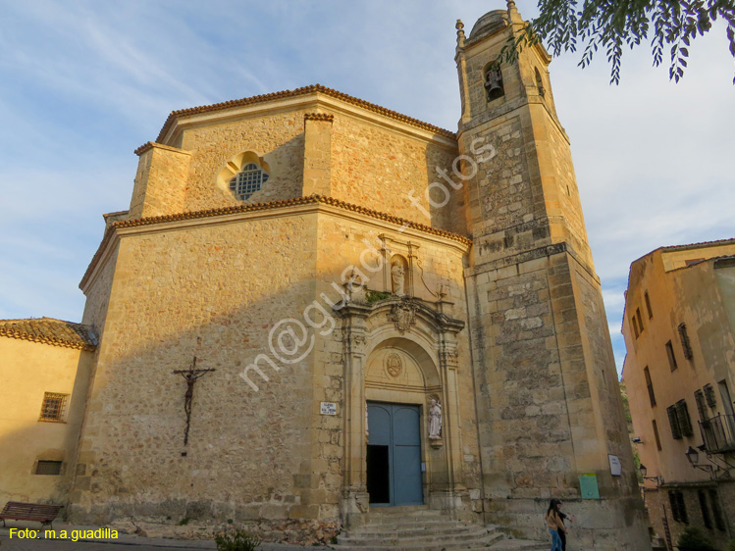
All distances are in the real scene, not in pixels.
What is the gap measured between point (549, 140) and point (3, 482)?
50.0ft

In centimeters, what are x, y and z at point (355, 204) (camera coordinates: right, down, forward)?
(-31, -187, 1328)

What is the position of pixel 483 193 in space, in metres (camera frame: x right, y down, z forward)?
(3.25, -2.30, 14.19)

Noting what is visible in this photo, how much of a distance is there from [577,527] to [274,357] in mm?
6987

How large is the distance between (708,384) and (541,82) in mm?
9953

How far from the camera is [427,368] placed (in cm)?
1221

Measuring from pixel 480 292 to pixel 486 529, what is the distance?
5.60m

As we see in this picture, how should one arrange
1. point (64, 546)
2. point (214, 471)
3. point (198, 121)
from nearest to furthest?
1. point (64, 546)
2. point (214, 471)
3. point (198, 121)

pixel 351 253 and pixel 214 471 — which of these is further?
pixel 351 253

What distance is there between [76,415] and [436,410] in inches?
333

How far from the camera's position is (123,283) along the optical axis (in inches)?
476

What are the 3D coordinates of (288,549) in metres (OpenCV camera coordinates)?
(-1.35, 4.65, 8.60)

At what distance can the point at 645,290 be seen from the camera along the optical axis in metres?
19.7

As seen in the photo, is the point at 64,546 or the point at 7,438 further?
the point at 7,438

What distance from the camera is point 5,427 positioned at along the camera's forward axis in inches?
435

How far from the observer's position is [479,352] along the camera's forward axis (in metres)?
12.7

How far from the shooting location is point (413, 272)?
1275 centimetres

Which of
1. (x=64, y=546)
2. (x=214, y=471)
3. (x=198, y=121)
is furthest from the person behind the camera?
(x=198, y=121)

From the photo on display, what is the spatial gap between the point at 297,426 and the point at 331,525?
1.88 metres

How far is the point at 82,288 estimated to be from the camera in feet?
56.9

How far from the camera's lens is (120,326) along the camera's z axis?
11.6 m

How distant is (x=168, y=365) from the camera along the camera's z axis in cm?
1107

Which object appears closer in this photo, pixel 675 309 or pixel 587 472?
pixel 587 472
